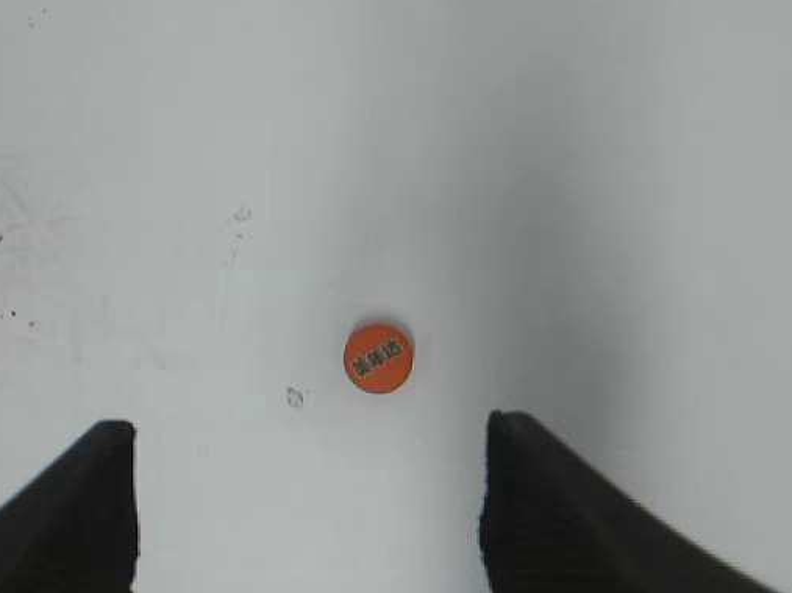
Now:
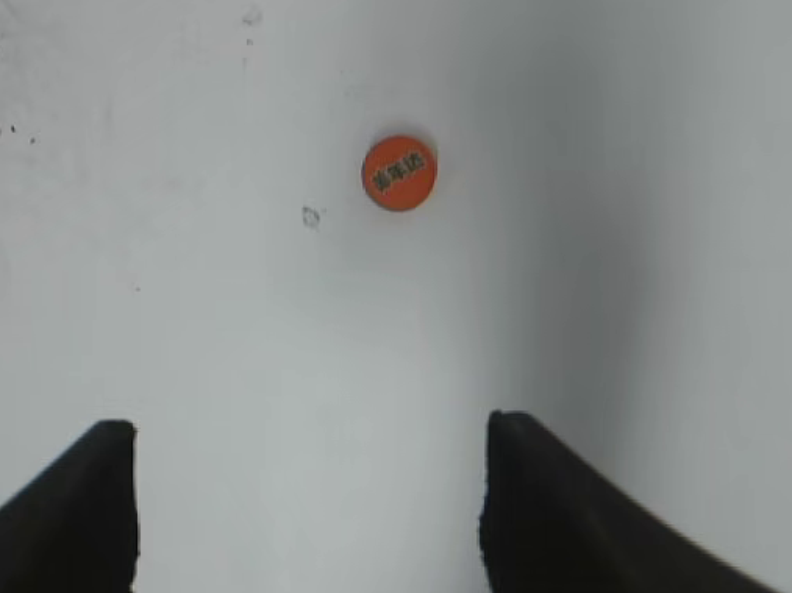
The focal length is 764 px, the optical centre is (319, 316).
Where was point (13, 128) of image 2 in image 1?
[13, 313]
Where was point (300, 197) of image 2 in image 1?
[284, 380]
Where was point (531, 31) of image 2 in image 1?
[497, 231]
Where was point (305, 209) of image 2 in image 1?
[289, 390]
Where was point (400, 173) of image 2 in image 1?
[380, 360]
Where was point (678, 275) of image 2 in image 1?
[648, 459]
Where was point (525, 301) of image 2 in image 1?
hidden
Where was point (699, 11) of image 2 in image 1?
[649, 216]
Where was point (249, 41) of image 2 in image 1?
[238, 235]
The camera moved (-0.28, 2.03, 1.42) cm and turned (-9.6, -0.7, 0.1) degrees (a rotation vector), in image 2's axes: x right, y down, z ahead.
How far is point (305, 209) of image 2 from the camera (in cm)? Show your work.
Match in image 1: (289, 390)
Lens distortion: small
Corrected for the turn = (289, 390) rotated by (9.6, 0.7, -0.1) degrees = (298, 262)
Parallax in y = 262 - 209 = 53 px
Pixels from centre = 262 - 316 = -54 px
Depth = (focal length * move down - pixels from centre * move ahead) / parallax = (764 * 2.03 - (-54) * 1.42) / 53 = (1550.92 - (-76.68)) / 53 = 1627.6 / 53 = 30.7 cm
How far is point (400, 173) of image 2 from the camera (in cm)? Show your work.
Match in image 1: (380, 360)
Lens distortion: small
Corrected for the turn = (380, 360) rotated by (9.6, 0.7, -0.1) degrees = (390, 231)
Parallax in y = 231 - 173 = 58 px
Pixels from centre = 231 - 316 = -85 px
Depth = (focal length * move down - pixels from centre * move ahead) / parallax = (764 * 2.03 - (-85) * 1.42) / 58 = (1550.92 - (-120.7)) / 58 = 1671.62 / 58 = 28.8 cm
